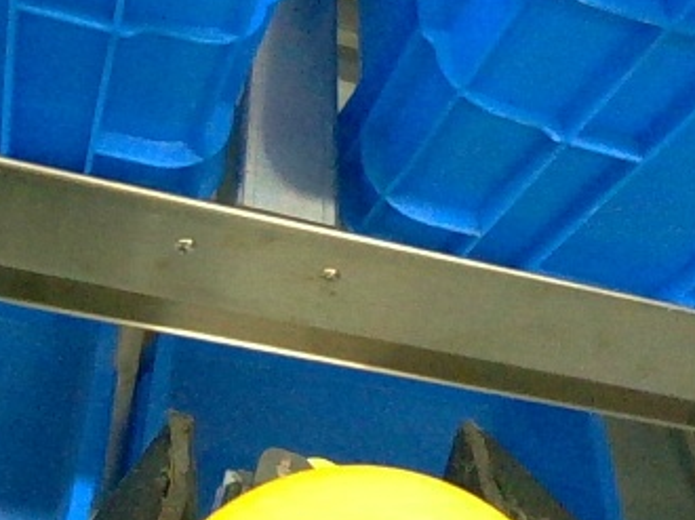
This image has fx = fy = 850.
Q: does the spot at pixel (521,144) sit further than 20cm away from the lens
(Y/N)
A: Y
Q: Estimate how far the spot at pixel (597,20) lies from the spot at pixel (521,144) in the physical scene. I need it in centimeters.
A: 5.4cm
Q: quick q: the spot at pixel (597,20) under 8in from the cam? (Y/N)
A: N
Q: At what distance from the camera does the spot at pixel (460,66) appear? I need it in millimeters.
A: 270mm
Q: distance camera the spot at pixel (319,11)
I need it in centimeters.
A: 38.1cm
